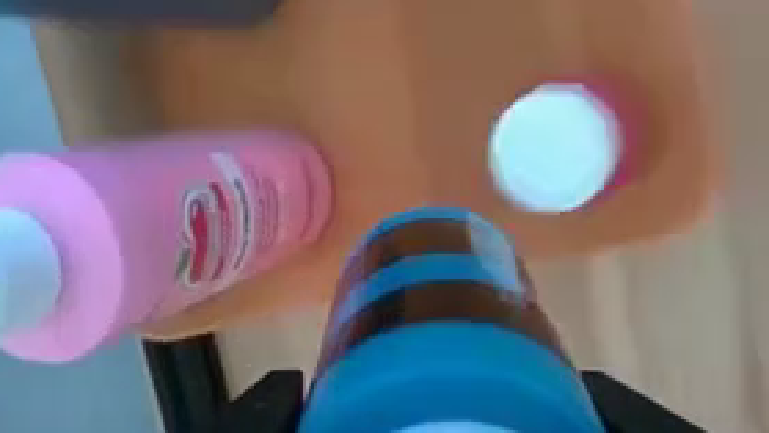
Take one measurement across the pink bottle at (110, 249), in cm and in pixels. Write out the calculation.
Actual size ≈ 4.3 cm
Edge pixels: (99, 147), (119, 331)
Size in pixels = √((119 − 99)² + (331 − 147)²) = 185 px
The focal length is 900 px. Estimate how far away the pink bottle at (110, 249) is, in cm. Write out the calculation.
Distance = focal length × actual size ÷ size in pixels = 900 × 4.3 ÷ 185 = 20.9 cm
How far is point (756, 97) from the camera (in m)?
0.268
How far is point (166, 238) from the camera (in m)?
0.211
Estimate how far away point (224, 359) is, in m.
0.351
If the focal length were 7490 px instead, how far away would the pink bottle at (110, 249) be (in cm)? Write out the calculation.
Distance = focal length × actual size ÷ size in pixels = 7490 × 4.3 ÷ 185 = 174.1 cm
